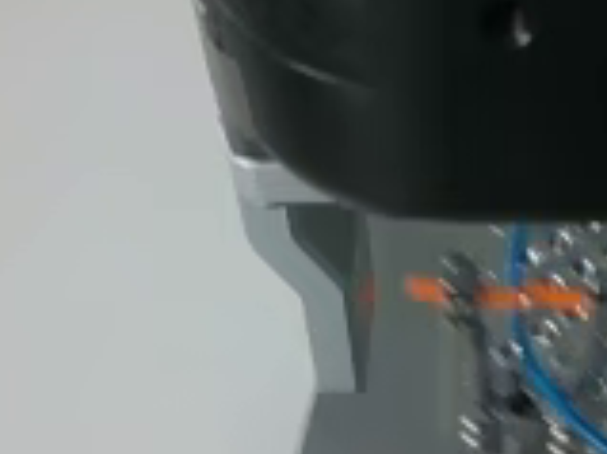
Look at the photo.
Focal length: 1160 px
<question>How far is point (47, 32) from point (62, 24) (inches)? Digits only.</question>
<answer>0.3</answer>
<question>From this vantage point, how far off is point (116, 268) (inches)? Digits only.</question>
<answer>17.2</answer>
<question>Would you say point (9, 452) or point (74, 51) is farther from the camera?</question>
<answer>point (74, 51)</answer>
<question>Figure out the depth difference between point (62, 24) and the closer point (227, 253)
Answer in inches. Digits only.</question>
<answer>3.6</answer>
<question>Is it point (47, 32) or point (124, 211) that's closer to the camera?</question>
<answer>point (124, 211)</answer>
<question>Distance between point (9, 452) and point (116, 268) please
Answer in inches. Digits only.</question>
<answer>3.1</answer>
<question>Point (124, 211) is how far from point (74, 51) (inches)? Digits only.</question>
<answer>3.8</answer>
